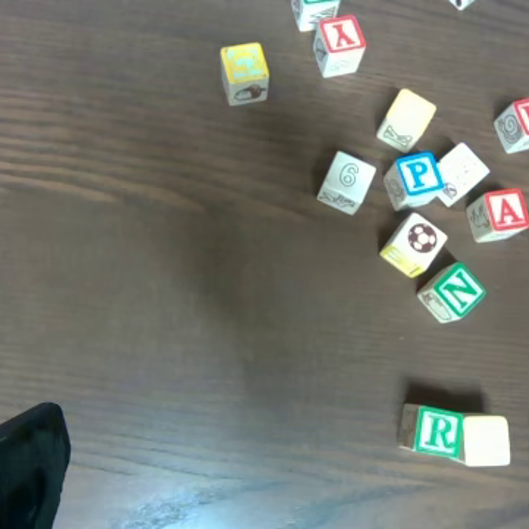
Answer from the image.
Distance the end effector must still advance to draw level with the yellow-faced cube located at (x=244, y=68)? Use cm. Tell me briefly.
That'd be 29.7 centimetres.

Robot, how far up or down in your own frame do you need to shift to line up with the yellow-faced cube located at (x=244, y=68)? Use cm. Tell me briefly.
Move 4.9 centimetres up.

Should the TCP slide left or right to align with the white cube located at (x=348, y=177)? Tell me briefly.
That's right.

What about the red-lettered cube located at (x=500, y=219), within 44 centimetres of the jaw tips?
Yep

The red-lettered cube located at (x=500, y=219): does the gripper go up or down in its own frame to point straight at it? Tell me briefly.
Go down.

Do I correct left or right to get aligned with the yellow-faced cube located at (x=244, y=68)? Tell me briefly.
Going by the photo, left.

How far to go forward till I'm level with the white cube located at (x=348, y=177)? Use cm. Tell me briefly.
25.4 centimetres along the approach axis.

